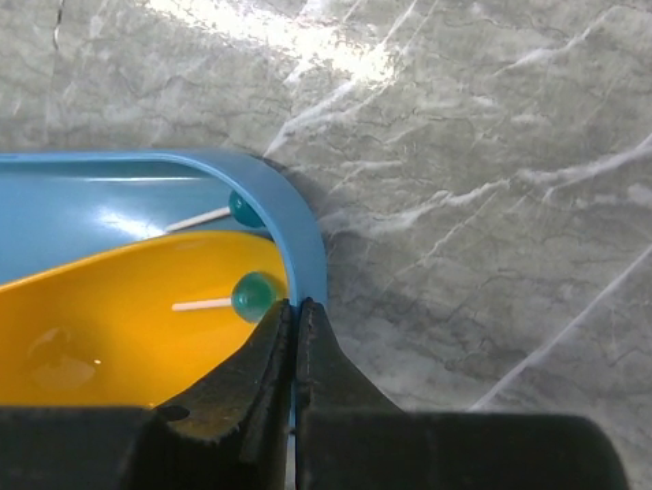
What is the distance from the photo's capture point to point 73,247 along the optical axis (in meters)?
0.200

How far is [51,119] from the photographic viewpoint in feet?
0.643

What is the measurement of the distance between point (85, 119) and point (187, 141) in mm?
42

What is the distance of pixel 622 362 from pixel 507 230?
5.3 cm

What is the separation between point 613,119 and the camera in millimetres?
150

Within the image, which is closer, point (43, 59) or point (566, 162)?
point (566, 162)

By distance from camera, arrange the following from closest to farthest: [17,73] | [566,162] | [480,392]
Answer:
[566,162] < [480,392] < [17,73]

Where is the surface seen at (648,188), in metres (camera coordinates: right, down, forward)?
(0.090, -0.016, 0.151)

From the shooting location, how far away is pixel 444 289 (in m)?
0.172

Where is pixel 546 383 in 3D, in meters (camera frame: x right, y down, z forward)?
(0.069, 0.044, 0.169)

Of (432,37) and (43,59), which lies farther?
(43,59)

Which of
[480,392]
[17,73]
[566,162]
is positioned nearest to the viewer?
[566,162]

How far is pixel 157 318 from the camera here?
0.186m

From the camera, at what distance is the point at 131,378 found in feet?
0.625

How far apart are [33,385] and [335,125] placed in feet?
0.432

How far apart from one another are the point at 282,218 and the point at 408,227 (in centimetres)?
4.4

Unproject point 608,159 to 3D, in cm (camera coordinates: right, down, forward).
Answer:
(8.0, -2.4, 15.2)

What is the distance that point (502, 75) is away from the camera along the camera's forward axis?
155 millimetres

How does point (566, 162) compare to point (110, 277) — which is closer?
point (566, 162)

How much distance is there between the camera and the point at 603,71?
14.8 centimetres

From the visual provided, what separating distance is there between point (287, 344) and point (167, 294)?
3.23 inches

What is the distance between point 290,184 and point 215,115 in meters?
0.035

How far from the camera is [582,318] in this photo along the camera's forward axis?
163 millimetres
